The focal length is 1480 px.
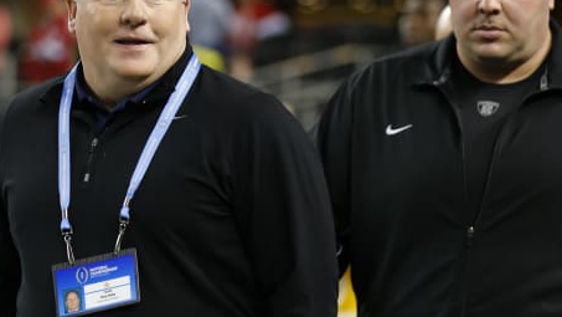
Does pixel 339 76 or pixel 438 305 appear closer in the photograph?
pixel 438 305

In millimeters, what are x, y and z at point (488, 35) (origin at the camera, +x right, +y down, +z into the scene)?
(523, -310, 3746)

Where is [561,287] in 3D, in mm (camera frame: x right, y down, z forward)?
(686, 316, 3653)

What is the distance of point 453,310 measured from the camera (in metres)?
3.68

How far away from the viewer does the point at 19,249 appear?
11.0 feet

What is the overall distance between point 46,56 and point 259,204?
10.9 metres

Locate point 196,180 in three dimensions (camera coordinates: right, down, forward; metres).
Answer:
(-0.18, 0.05, 3.14)

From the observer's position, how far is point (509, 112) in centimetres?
377

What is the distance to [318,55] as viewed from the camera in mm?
15513

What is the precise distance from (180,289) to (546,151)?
42.4 inches

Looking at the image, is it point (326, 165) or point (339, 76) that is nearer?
point (326, 165)

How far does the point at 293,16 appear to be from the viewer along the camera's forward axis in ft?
75.6

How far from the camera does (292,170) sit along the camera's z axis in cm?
313

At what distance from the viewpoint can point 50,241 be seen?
3.23 meters

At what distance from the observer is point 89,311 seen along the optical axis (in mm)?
3171

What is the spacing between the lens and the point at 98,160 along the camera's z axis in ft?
10.6

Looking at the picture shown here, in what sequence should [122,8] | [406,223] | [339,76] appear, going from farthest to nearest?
[339,76], [406,223], [122,8]

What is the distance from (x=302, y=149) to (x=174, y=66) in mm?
347

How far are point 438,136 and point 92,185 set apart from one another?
101 cm

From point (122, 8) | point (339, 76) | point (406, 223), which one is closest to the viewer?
point (122, 8)

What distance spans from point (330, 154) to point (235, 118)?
756 millimetres

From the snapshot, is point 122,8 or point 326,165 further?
point 326,165

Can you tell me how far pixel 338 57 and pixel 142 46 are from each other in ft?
39.9
